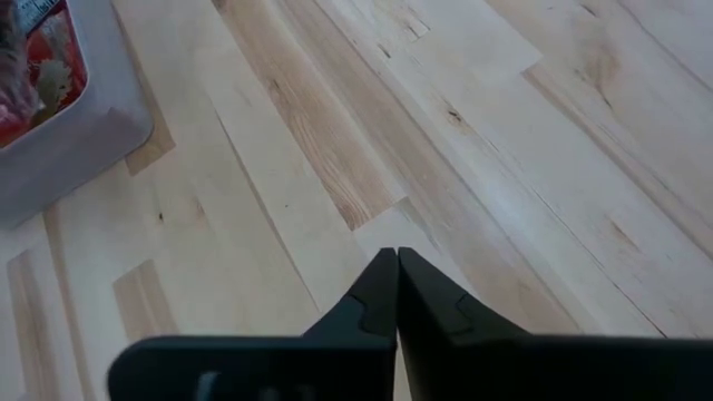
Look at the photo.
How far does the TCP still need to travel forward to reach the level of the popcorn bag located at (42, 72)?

About 19.0 cm, forward only.

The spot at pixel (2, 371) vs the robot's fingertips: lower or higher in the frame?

The spot at pixel (2, 371) is lower in the frame.

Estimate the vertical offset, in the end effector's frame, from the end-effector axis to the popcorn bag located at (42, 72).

Go 5.2 cm up.

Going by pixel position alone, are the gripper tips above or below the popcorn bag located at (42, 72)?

The gripper tips appear below the popcorn bag located at (42, 72) in the image.

